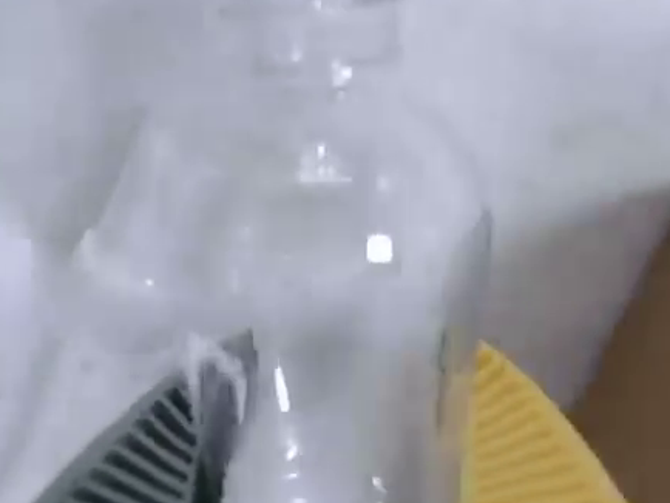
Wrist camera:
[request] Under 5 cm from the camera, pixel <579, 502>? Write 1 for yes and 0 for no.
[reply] 0
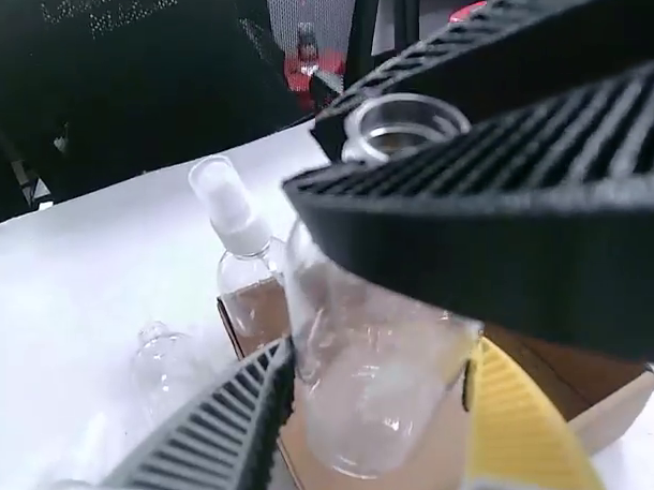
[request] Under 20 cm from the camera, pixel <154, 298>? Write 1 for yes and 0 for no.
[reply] 0
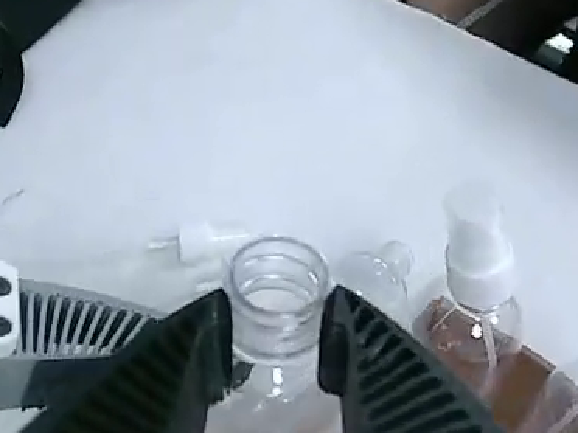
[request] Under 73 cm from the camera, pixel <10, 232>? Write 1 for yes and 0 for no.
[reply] 1
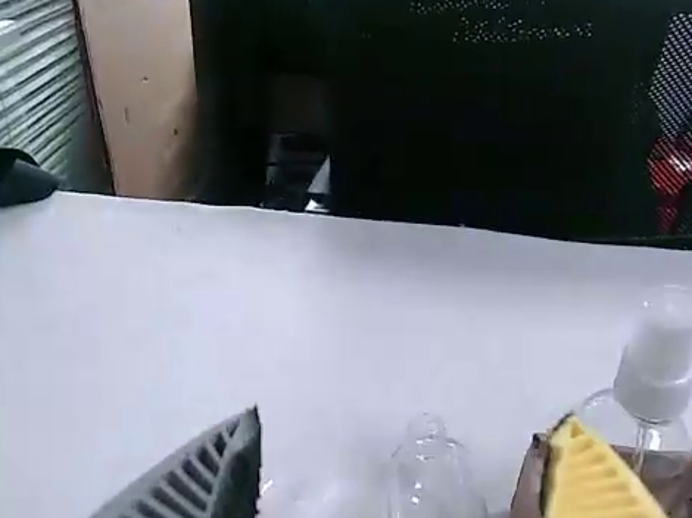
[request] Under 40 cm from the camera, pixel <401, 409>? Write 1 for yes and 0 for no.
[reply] 1
